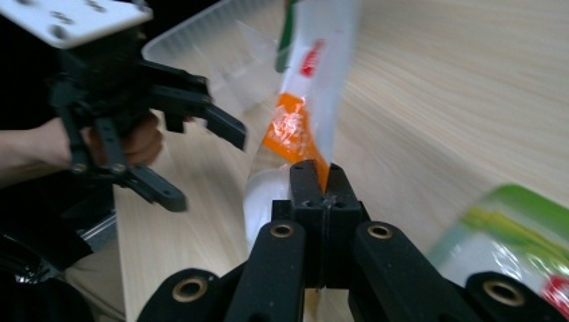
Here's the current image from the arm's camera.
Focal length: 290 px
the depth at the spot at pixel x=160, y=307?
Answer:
approximately 5 cm
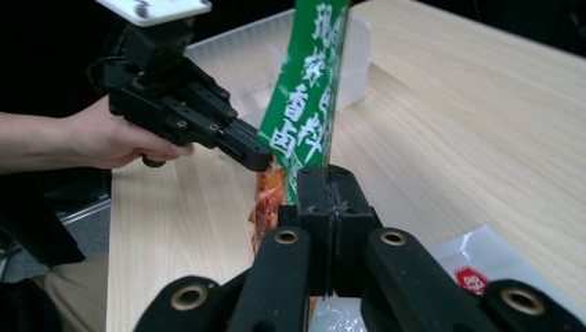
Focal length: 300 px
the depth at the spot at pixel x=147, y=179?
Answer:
approximately 37 cm
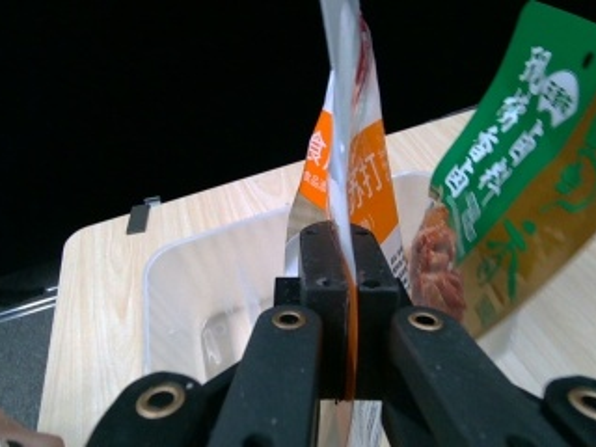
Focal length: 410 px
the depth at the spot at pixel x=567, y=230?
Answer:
approximately 17 cm
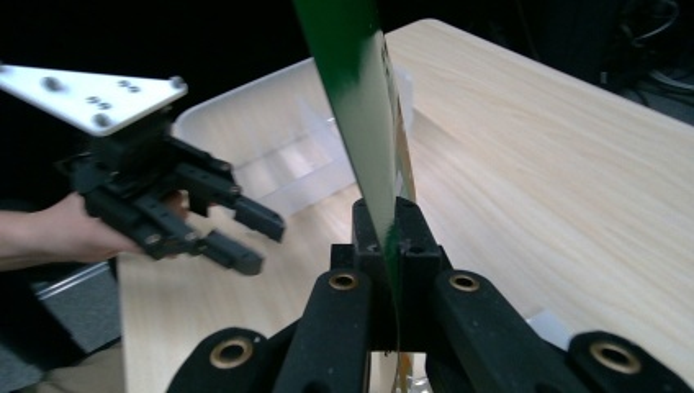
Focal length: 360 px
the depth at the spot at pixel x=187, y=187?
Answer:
approximately 26 cm
